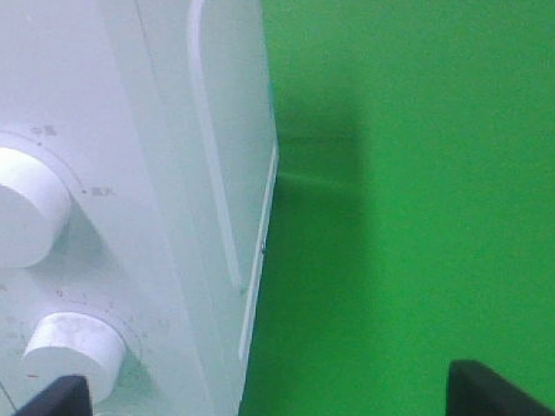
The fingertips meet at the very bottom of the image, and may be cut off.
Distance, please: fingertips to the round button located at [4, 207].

approx 4.5 in

